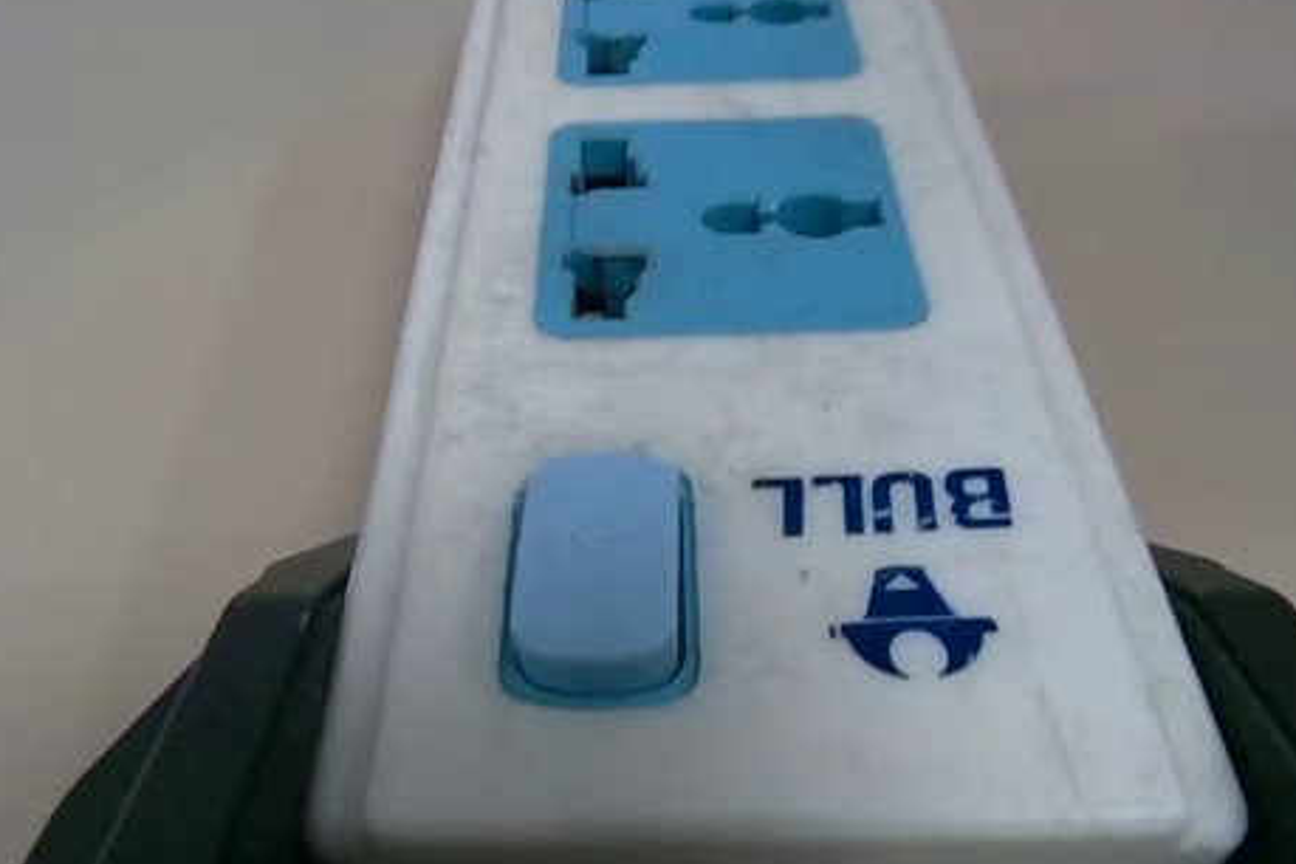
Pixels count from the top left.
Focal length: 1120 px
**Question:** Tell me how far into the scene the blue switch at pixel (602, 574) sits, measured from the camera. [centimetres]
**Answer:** 7.1

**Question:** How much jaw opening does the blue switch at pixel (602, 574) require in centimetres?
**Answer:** 1.1

